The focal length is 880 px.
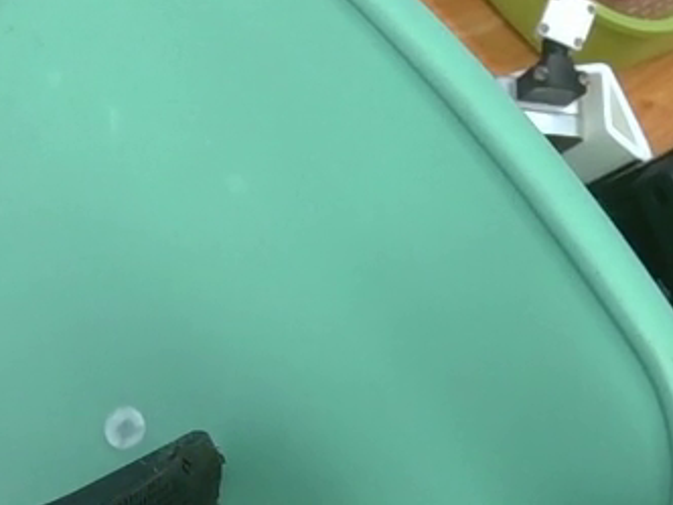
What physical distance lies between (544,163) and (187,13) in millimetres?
68

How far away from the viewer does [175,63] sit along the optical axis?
161 millimetres

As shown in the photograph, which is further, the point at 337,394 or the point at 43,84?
the point at 43,84

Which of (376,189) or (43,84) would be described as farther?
(43,84)

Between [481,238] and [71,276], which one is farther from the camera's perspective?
[71,276]

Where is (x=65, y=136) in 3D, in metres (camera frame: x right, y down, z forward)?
(-0.046, -0.020, 0.165)

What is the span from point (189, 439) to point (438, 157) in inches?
2.40

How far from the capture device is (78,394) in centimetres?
15.9

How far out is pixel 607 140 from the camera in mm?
336

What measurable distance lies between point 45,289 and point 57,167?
0.021 metres

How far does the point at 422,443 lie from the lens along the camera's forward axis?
13.9 centimetres

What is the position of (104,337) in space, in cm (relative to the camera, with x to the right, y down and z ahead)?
(-3.9, 1.5, 15.8)

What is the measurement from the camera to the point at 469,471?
0.445 feet

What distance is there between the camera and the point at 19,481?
0.160 metres

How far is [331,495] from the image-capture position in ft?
0.465

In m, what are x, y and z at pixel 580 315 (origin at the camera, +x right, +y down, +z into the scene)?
(0.038, 0.010, 0.133)

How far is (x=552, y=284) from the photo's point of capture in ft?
0.443

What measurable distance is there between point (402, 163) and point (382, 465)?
0.050 m

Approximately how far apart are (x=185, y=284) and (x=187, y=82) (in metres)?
0.035

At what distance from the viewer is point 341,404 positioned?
14.4 centimetres
